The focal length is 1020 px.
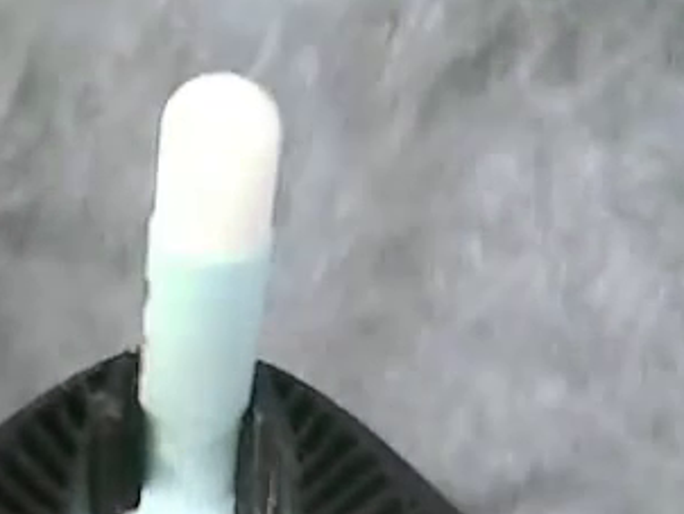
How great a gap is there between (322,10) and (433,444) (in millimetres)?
91

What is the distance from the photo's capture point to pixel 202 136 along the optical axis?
108mm

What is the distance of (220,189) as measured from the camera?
11.0cm

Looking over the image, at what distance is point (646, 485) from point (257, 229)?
0.133 metres

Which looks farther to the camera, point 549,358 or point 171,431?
point 549,358

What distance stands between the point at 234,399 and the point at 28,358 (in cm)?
8.8

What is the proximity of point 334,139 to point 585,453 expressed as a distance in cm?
8.5

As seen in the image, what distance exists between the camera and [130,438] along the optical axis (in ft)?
0.396

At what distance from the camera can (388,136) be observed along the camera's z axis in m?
0.181

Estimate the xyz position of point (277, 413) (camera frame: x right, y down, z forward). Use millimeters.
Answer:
(-8, 19, 122)

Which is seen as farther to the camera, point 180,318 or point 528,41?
point 528,41

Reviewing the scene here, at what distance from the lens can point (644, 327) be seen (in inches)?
7.87

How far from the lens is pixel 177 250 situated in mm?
114

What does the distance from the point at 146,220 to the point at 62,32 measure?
0.122 feet

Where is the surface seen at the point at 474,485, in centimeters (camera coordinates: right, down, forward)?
(2.7, 4.7, 21.5)

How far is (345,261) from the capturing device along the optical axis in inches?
7.52

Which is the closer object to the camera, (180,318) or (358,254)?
(180,318)

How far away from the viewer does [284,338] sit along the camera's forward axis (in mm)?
198

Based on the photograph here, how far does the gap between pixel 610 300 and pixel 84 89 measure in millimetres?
104

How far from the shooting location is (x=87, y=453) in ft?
0.362

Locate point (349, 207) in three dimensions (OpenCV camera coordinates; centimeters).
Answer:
(0.1, -0.9, 18.6)
